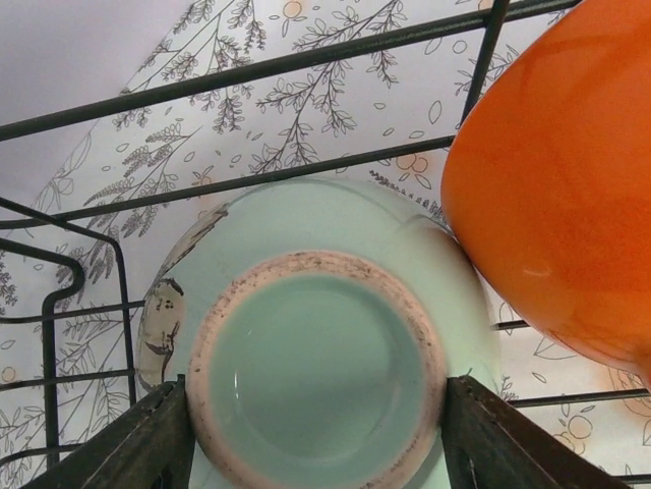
Estimate the distance from the camera to the surface at <495, 423>.
2.8 in
Is the surface at <288, 360> less than 6.4 in away from where the picture was taken?
yes
How much further away from here is the surface at <12, 181> than the surface at <494, 356>?
4.6 in
Find the distance between the surface at <170, 284> and the camera.
3.9 in
How far into the scene is the surface at <485, 216>, counting from the camera?
3.6 in
how far apart the surface at <288, 360> and the surface at <494, 356>
1.9 in
